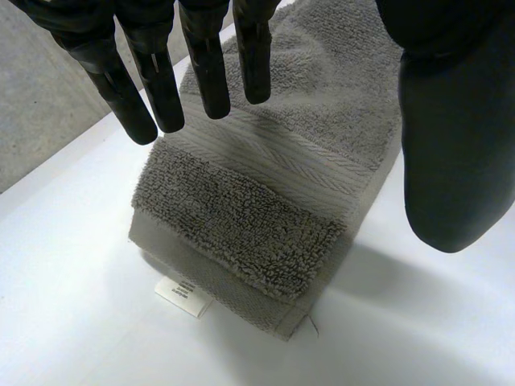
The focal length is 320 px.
Prompt: Looking at the picture, what's the actual width of the white label seen at (184, 295)? Reply in plain English.
Response: It's about 0.014 m across.

